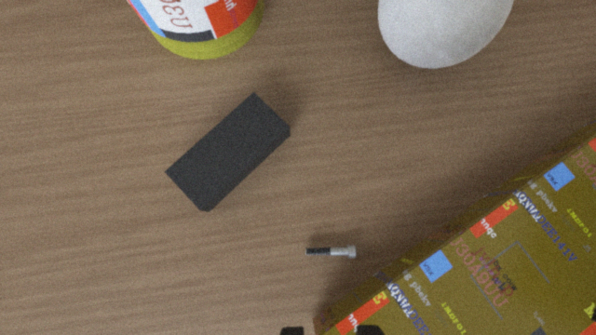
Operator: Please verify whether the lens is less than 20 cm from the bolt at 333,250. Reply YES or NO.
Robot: YES
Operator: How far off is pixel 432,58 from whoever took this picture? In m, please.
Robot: About 0.126 m
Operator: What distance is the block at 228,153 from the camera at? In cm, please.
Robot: About 13.1 cm
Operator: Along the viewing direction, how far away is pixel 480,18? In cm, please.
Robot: About 11.0 cm
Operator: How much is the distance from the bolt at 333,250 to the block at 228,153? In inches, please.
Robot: About 2.6 in
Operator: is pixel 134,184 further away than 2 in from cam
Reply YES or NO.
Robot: YES
